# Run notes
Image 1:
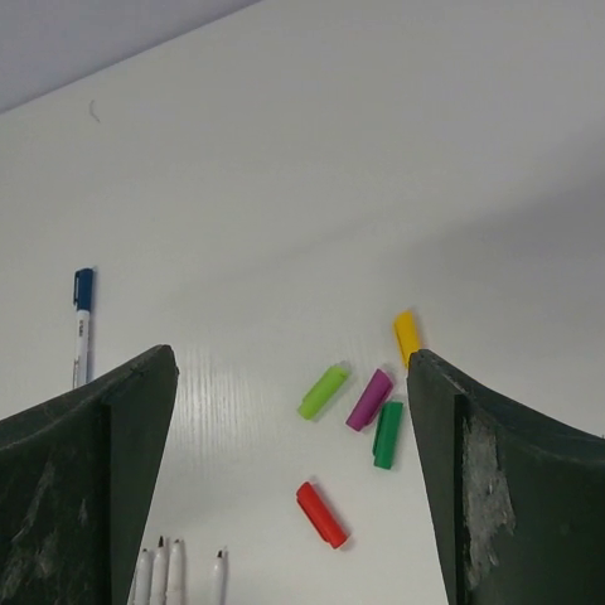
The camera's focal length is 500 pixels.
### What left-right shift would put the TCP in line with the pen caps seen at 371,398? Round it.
right 0.04 m

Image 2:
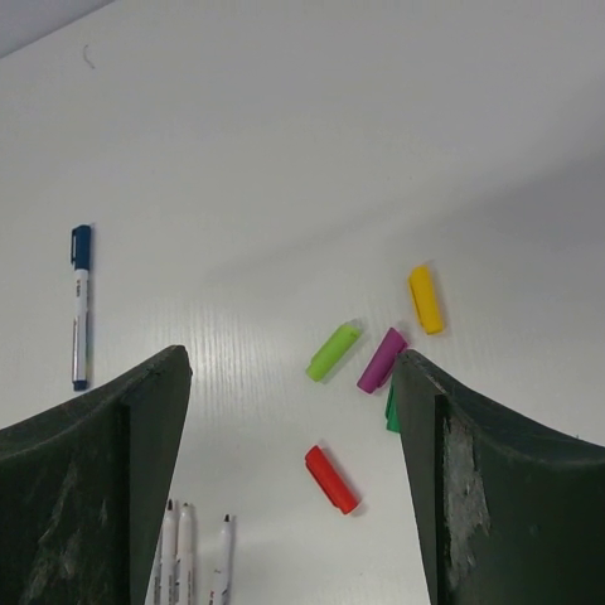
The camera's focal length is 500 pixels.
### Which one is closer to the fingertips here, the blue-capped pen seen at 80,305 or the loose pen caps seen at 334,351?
the loose pen caps

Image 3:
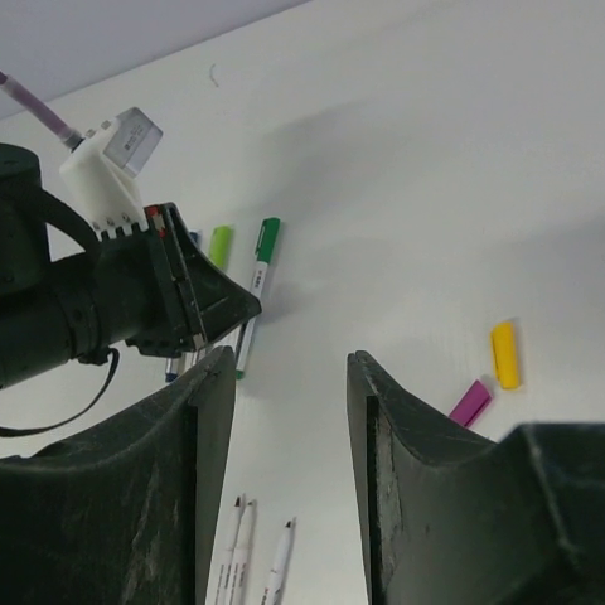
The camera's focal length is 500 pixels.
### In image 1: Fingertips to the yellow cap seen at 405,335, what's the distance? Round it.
~0.19 m

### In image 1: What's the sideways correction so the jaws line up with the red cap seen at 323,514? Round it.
right 0.01 m

